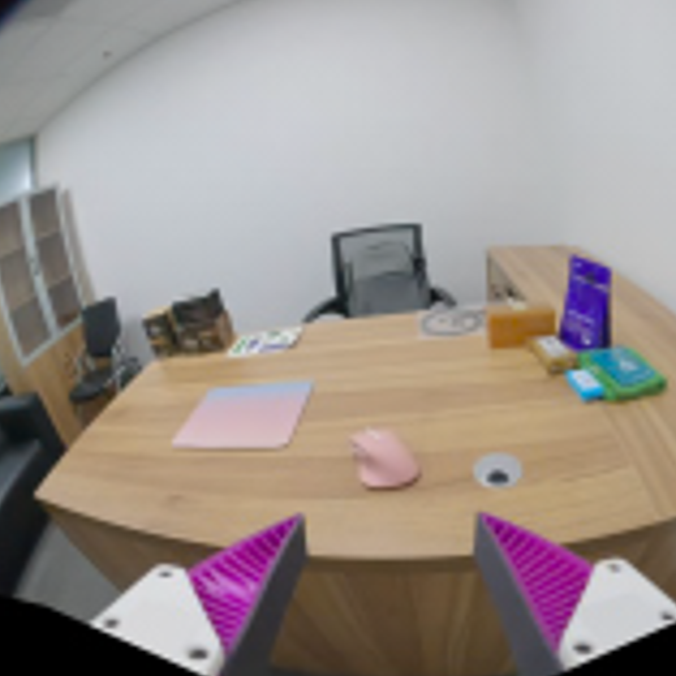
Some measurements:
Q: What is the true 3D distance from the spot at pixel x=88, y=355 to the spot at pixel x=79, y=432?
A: roughly 59.1 cm
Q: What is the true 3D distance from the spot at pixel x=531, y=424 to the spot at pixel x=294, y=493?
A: roughly 37.5 cm
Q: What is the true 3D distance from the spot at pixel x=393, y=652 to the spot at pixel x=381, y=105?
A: roughly 228.1 cm
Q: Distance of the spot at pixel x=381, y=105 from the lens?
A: roughly 177.4 cm
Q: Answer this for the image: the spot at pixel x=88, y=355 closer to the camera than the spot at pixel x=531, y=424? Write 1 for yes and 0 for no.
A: 0
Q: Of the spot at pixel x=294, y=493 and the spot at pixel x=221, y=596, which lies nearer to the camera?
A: the spot at pixel x=221, y=596
